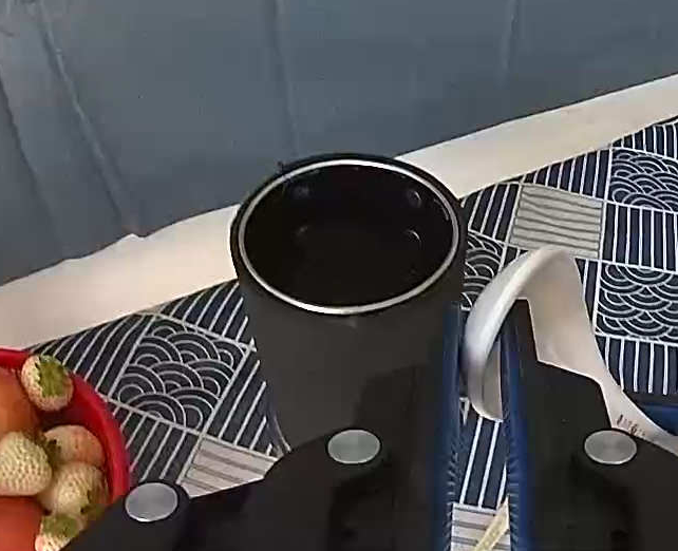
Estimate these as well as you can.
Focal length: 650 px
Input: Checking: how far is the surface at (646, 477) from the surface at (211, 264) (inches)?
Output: approx. 17.5 inches
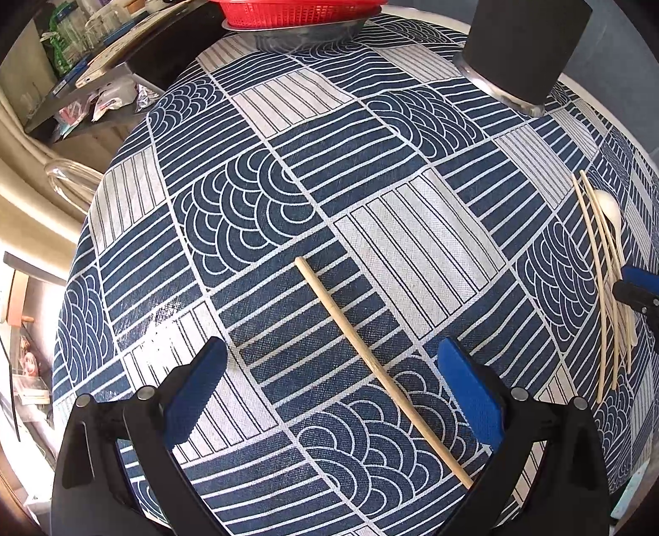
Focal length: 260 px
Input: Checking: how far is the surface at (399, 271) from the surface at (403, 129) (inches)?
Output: approx. 3.9 inches
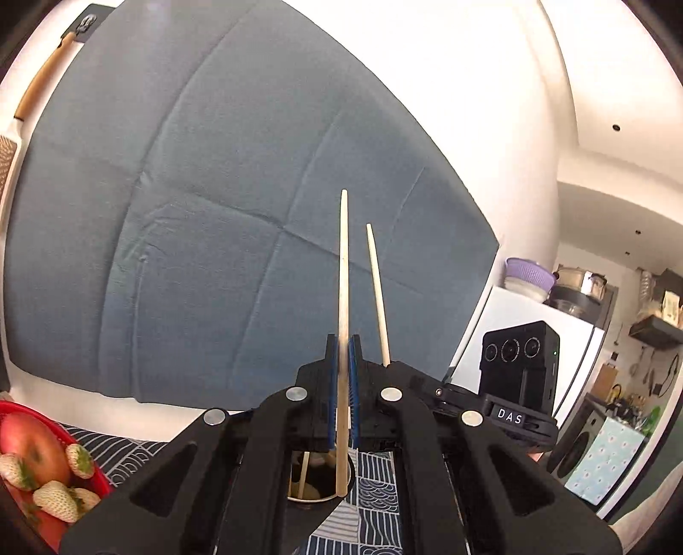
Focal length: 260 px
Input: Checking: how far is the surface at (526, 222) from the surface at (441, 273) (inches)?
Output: approx. 32.5 inches
